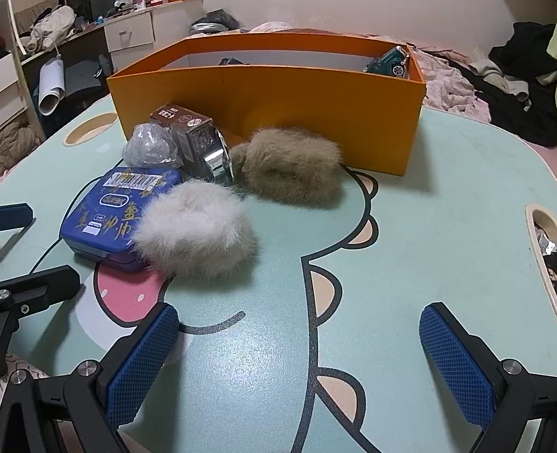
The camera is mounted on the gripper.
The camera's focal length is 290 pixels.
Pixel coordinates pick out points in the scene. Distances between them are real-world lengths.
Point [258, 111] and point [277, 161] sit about 4.6 cm from each other.
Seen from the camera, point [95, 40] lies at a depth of 121.3 cm.
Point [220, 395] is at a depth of 9.3 cm.
